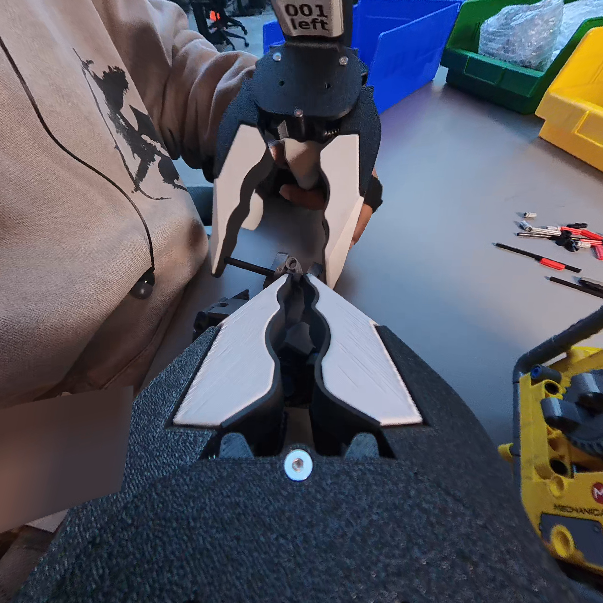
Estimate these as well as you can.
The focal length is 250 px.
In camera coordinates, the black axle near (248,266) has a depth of 17 cm.
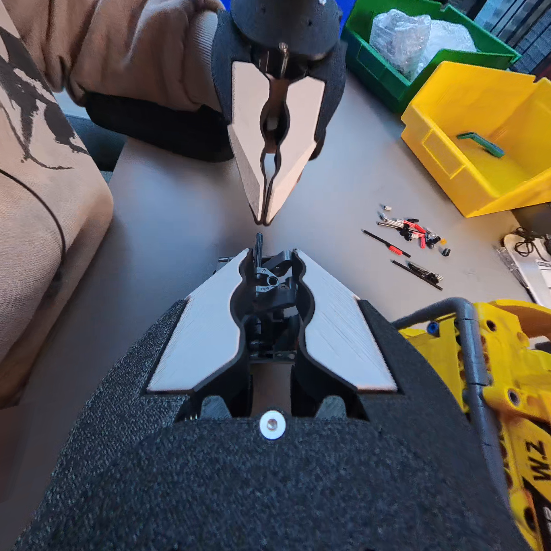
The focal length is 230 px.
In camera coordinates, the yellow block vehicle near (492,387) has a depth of 9 cm.
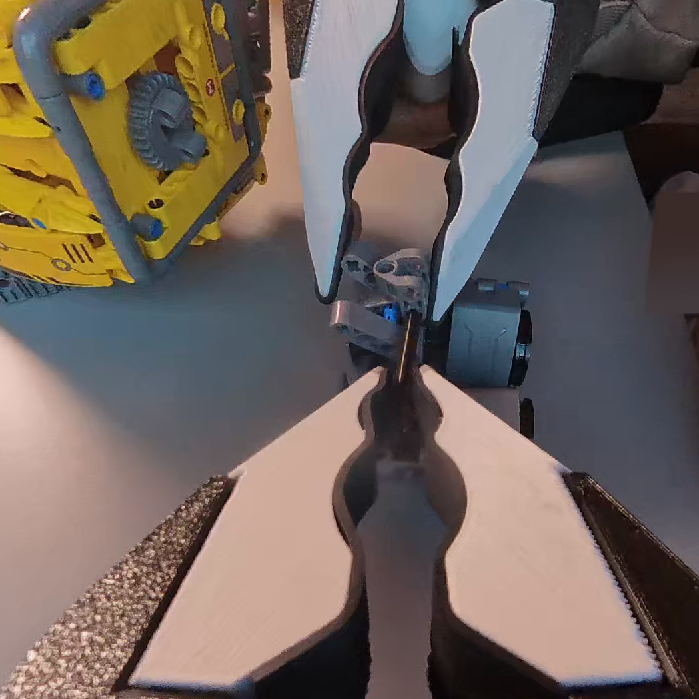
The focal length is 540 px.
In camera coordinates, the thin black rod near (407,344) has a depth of 16 cm.
